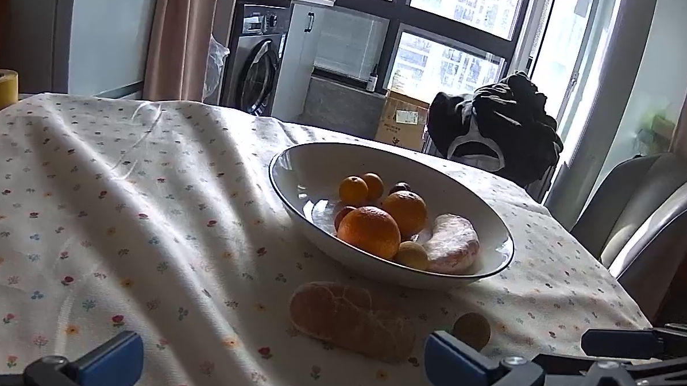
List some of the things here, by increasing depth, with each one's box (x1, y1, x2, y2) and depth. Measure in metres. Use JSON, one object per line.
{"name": "brown sausage", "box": [290, 282, 415, 362], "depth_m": 0.236}
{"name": "small round brown fruit", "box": [451, 312, 491, 350], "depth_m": 0.247}
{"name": "orange fruit", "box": [337, 206, 401, 260], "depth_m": 0.275}
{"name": "small round brown fruit", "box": [393, 241, 429, 271], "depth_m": 0.286}
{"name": "orange fruit", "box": [382, 191, 427, 240], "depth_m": 0.333}
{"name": "orange fruit", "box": [338, 176, 369, 207], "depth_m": 0.365}
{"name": "white bowl", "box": [269, 142, 515, 290], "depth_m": 0.365}
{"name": "orange fruit", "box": [361, 173, 385, 200], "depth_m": 0.381}
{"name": "black jacket", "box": [427, 72, 563, 186], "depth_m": 1.125}
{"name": "washing machine", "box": [219, 2, 292, 116], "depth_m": 1.762}
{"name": "cardboard box", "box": [375, 91, 430, 151], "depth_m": 2.423}

